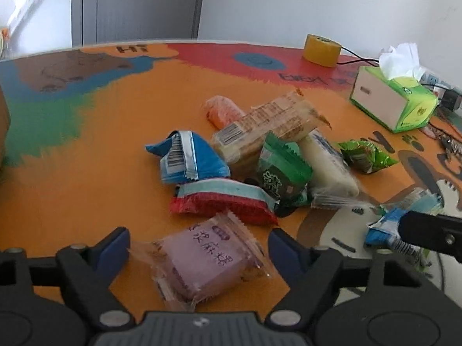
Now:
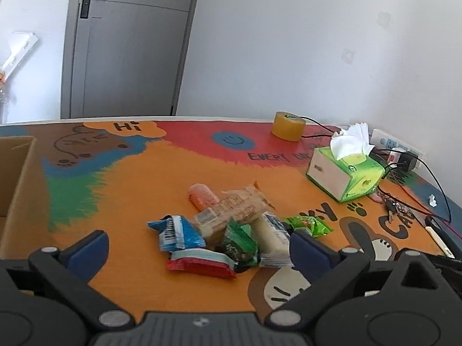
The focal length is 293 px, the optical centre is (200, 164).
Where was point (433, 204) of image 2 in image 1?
out of view
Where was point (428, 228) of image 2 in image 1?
out of view
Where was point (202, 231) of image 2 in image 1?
[225, 154]
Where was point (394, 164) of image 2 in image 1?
[439, 100]
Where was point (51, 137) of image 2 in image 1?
[39, 66]
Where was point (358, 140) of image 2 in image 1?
[408, 60]
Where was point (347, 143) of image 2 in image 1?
[398, 62]
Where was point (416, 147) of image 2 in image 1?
[459, 86]
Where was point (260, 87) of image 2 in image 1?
[284, 22]
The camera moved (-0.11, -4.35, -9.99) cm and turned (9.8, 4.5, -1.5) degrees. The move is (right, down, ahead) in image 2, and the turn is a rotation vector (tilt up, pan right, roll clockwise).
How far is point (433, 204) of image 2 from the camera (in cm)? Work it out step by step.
Match in image 1: out of view, so can't triangulate
Estimated depth ≈ 52.5 cm
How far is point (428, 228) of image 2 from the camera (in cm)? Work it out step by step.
Match in image 1: out of view, so can't triangulate
Estimated depth ≈ 42.5 cm
